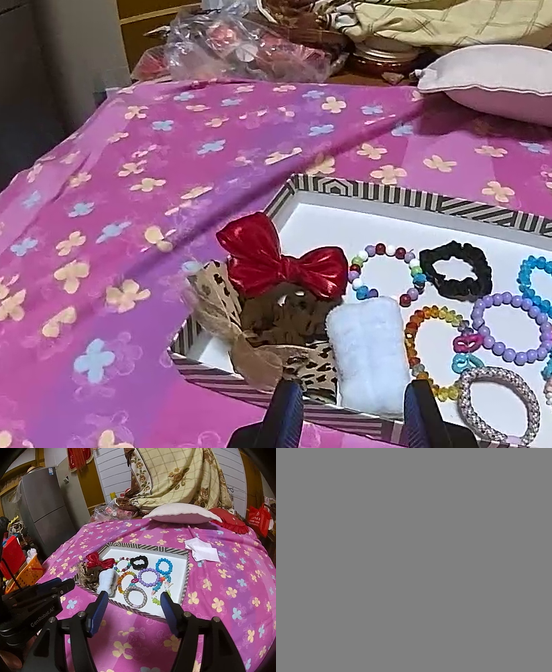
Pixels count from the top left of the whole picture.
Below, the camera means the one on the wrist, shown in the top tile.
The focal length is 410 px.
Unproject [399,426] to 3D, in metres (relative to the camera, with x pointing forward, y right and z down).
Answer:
(0.196, 0.064, 0.109)

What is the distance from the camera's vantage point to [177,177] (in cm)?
52.2

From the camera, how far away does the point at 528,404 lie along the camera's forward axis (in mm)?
217

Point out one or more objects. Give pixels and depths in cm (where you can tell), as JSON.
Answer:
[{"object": "white fluffy band", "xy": [369, 359]}, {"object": "red bow", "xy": [282, 266], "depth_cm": 31.6}, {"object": "striped-rim tray", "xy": [463, 209], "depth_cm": 35.1}, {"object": "black scrunchie", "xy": [456, 269], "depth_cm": 32.7}, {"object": "leopard scrunchie", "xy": [282, 319], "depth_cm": 28.6}]

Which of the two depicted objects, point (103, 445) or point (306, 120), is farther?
point (306, 120)

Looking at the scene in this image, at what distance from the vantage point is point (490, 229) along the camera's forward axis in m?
0.348

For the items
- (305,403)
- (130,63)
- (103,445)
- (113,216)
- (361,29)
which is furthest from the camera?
(130,63)

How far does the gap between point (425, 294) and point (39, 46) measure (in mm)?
1447

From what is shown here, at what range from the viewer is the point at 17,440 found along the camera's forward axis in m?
0.250

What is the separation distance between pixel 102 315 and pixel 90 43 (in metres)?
1.448

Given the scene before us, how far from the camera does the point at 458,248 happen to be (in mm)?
334

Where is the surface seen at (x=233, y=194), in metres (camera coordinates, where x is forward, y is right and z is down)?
(0.428, -0.044, -0.031)

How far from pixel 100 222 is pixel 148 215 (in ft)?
0.216

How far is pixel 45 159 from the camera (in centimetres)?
65.2

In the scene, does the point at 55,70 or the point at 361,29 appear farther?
the point at 55,70

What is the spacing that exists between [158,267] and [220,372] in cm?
16.8

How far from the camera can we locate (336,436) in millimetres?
231

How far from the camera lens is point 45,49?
141.9 cm
